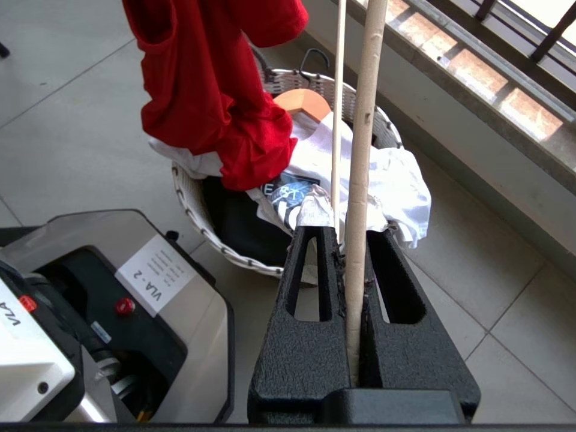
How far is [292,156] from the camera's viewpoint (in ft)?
1.951

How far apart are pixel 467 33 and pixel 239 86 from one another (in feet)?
1.686

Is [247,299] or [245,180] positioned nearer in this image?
[245,180]

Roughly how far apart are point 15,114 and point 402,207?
1.035m

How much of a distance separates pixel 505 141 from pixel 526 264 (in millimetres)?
320

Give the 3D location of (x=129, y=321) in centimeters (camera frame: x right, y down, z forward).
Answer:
(-24.8, 16.5, 62.1)

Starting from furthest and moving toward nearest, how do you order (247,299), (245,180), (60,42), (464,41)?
(60,42), (247,299), (464,41), (245,180)

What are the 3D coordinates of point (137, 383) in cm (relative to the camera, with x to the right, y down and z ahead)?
(-22.6, 25.3, 59.5)

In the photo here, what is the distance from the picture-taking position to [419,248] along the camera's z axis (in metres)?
0.909

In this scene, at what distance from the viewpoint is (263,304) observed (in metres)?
0.863

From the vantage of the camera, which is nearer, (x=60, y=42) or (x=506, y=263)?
(x=506, y=263)

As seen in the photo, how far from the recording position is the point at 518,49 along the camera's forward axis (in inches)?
26.56

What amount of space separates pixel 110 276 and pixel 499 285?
801 mm

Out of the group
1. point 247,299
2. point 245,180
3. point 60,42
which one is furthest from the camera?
point 60,42

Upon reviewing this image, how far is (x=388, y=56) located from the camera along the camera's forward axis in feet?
2.712

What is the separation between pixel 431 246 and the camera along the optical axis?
2.974 ft

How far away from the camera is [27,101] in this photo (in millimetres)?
1056

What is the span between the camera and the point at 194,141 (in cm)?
54.9

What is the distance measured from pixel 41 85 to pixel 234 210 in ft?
2.678

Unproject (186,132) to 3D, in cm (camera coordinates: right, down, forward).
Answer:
(-13.7, -11.2, 53.4)

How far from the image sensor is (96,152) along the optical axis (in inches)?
39.40

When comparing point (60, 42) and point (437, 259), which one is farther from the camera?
point (60, 42)

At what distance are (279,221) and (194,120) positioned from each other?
183 mm
